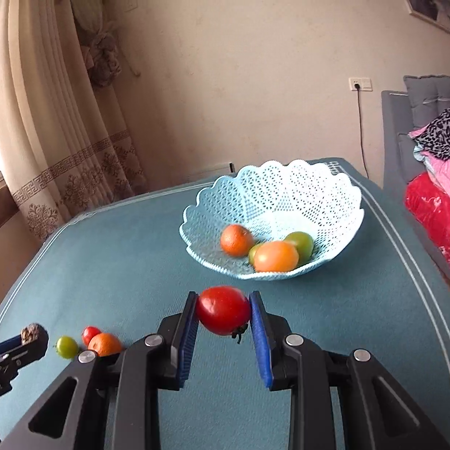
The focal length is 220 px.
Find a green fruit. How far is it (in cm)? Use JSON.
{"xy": [302, 241], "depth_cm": 22.5}
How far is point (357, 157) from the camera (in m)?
1.304
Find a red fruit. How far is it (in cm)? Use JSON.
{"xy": [222, 308], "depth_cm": 10.5}
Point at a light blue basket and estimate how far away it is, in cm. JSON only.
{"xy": [275, 200], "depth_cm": 33.3}
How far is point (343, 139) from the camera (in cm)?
124.4
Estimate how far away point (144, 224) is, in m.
0.424
